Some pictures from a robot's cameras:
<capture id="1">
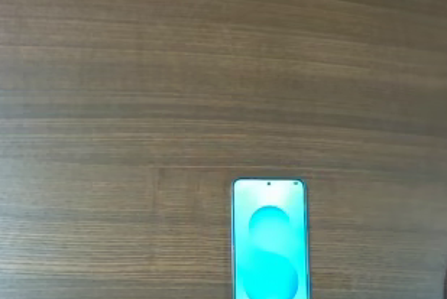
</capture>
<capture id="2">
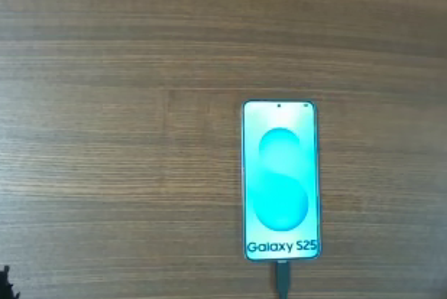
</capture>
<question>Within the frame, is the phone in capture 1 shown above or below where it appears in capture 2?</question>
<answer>Below</answer>
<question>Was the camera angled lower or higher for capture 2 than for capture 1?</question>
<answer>Lower</answer>
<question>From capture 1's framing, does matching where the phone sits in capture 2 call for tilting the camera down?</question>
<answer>Yes</answer>
